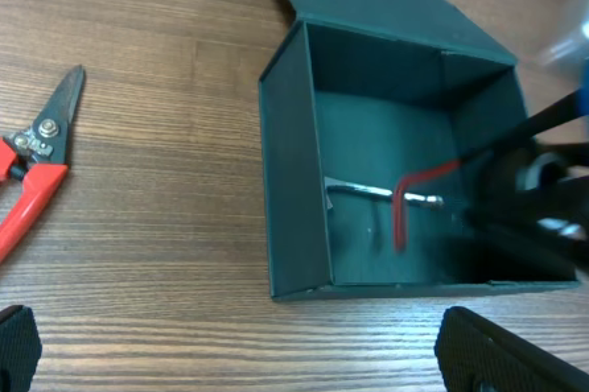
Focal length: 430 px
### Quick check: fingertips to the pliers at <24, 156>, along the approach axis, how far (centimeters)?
Approximately 18 centimeters.

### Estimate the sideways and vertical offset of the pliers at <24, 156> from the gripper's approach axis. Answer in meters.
0.14 meters left and 0.04 meters down.

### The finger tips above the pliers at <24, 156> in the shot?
No.

